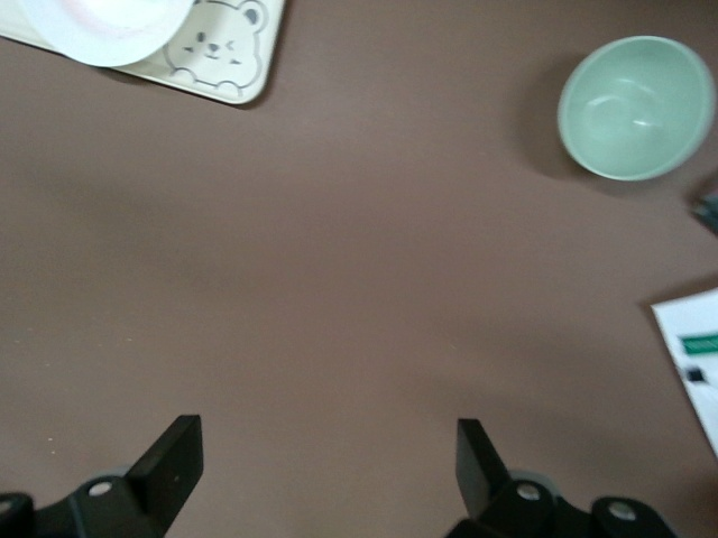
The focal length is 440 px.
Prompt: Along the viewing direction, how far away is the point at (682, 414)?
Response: 460 mm or so.

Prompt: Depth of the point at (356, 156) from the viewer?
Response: Roughly 473 mm.

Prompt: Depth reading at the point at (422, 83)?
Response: It's 450 mm away.

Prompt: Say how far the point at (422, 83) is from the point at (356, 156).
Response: About 101 mm apart.

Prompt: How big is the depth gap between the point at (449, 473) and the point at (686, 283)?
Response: The gap is 76 mm.

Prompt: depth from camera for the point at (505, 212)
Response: Its depth is about 457 mm.

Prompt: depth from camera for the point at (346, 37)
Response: 455 mm or so.

